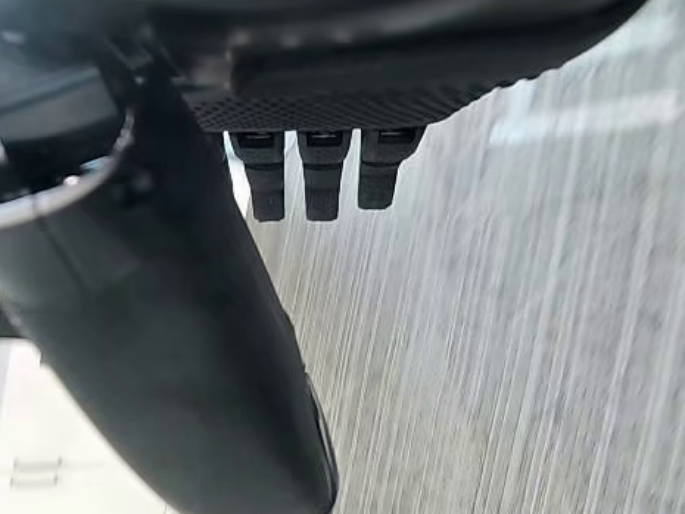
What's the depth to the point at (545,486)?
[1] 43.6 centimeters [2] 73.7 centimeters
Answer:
[2] 73.7 centimeters
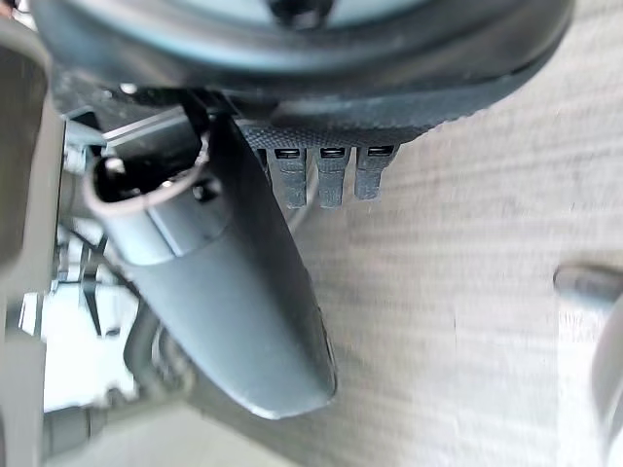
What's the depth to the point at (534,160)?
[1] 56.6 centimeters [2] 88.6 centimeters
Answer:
[1] 56.6 centimeters
